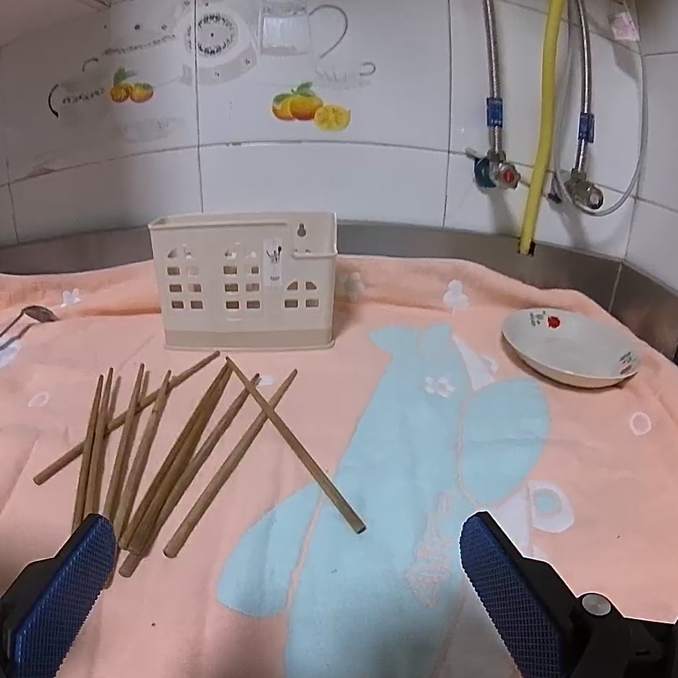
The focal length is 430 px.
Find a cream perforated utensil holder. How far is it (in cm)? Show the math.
Location: (245, 291)
Endpoints: (155, 282), (335, 279)
Size in pixels = sqrt((335 - 155)^2 + (282 - 279)^2) = 180 px
True size ≈ 19.3 cm
Depth = focal length * true size / size in pixels = 430 * 19.3 / 180 = 46.1 cm
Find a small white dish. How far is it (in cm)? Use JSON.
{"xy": [571, 350], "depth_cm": 45.1}
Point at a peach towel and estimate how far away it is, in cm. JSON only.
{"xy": [598, 481], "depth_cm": 27.6}
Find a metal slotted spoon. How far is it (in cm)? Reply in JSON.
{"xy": [40, 314], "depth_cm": 53.0}
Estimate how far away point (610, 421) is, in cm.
33.4
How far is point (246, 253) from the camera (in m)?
0.409
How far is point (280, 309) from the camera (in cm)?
44.5
